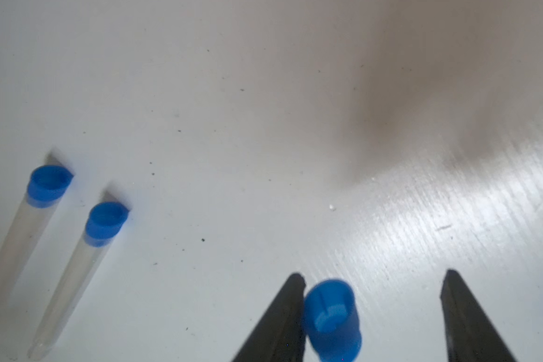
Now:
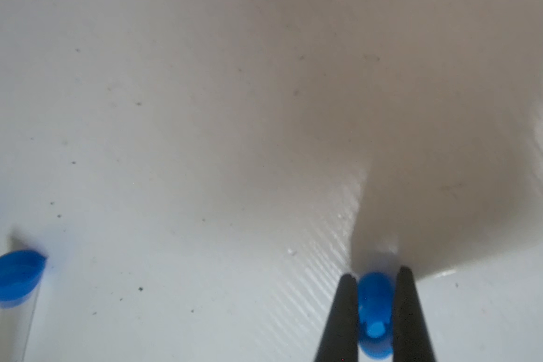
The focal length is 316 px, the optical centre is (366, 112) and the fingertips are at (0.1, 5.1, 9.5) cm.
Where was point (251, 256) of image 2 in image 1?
[300, 210]
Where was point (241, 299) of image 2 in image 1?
[285, 248]
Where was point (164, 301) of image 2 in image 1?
[221, 250]
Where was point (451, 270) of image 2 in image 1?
[447, 228]
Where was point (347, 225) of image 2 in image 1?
[378, 186]
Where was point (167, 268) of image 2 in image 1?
[230, 221]
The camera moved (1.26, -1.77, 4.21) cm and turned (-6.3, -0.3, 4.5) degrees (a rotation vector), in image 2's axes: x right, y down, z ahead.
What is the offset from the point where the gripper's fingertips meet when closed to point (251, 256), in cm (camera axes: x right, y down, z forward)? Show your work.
Same point in image 1: (300, 210)
Lens distortion: small
Corrected for the turn = (300, 210) rotated by (6.3, 0.3, -4.5) degrees = (310, 178)
Shift in y = 178 - 256 = -78 px
Pixels from centre = 178 - 112 = 66 px
Depth = (focal length * move down - pixels from centre * move ahead) / shift = (316 * (-1.77) - 66 * 4.21) / (-78) = (-559.32 - 277.86) / (-78) = -837.18 / (-78) = 10.7 cm
Right of the camera: about -3.9 cm
Down from the camera: about 4.6 cm
Offset = (right, down, depth) - fingertips = (-3.9, 4.6, 10.7) - (0.1, 5.1, 9.5) = (-4.0, -0.5, 1.2) cm
Between the fingers? maybe
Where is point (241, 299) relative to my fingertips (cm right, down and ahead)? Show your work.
Same point in image 1: (285, 248)
Lens distortion: small
Corrected for the turn = (285, 248) rotated by (6.3, 0.3, -4.5) degrees = (299, 214)
Shift in y = 214 - 299 = -85 px
Pixels from centre = 214 - 112 = 102 px
Depth = (focal length * move down - pixels from centre * move ahead) / shift = (316 * (-1.77) - 102 * 4.21) / (-85) = (-559.32 - 429.42) / (-85) = -988.74 / (-85) = 11.6 cm
Right of the camera: about -4.6 cm
Down from the camera: about 6.4 cm
Offset = (right, down, depth) - fingertips = (-4.6, 6.4, 11.6) - (0.1, 5.1, 9.5) = (-4.7, 1.3, 2.1) cm
Between the fingers? no
